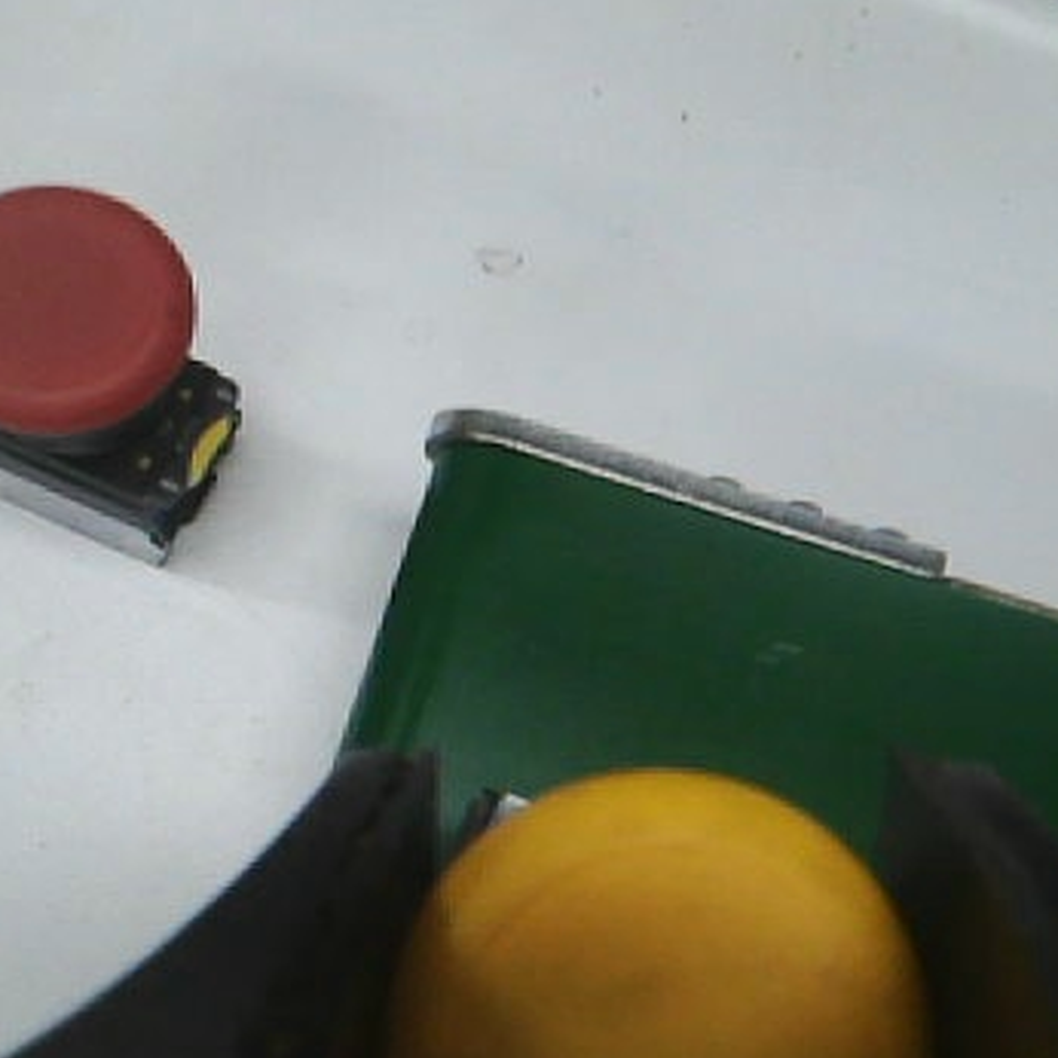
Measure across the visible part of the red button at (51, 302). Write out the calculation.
Physical size ≈ 3.6 cm
Edge pixels: (51, 188), (51, 435)
Size in the image = 435 - 188 = 247 px
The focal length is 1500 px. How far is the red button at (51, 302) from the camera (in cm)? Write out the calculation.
Distance = focal length · physical size / size in the image = 1500 · 3.6 / 247 = 21.9 cm
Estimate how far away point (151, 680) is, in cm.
26.8
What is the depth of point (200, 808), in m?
0.263
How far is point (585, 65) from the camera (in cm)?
32.6
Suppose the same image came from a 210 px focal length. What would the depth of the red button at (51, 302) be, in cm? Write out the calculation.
Distance = focal length · physical size / size in the image = 210 · 3.6 / 247 = 3.1 cm
